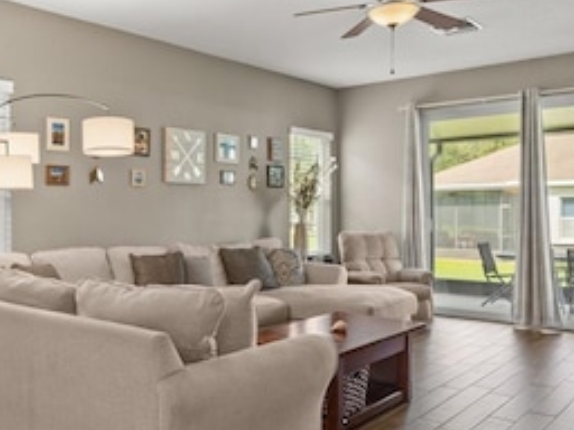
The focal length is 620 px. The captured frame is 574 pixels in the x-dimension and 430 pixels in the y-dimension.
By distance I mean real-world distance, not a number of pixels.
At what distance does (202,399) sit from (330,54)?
5122 mm

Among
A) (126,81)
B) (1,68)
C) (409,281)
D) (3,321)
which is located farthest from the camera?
(409,281)

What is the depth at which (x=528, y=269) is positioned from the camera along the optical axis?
7121 mm

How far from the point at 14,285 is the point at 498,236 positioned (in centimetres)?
614

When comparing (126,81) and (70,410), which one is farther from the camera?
(126,81)

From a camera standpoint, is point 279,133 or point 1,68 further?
point 279,133

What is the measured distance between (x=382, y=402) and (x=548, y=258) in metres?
3.73

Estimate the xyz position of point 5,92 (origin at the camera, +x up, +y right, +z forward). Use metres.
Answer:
(0.94, -2.18, 4.47)

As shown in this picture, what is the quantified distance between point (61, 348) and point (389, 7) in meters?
2.99

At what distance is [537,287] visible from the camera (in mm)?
7112

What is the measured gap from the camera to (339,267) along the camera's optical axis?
657cm

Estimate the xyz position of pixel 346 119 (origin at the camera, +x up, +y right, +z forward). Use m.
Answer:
(1.29, 0.73, 8.60)

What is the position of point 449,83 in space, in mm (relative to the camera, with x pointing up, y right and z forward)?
(1570, 1864, 7760)

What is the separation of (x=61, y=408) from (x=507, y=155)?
6.38 metres

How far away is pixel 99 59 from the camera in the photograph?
5266mm

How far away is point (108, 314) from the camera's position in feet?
8.05

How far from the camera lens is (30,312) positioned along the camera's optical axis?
2.60 m

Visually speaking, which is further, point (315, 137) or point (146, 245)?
point (315, 137)

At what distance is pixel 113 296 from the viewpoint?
2517 mm

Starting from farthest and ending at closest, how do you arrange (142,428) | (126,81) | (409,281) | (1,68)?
(409,281)
(126,81)
(1,68)
(142,428)

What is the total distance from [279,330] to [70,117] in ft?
8.27

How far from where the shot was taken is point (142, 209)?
5.70 m

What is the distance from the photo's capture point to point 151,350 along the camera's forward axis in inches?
84.2
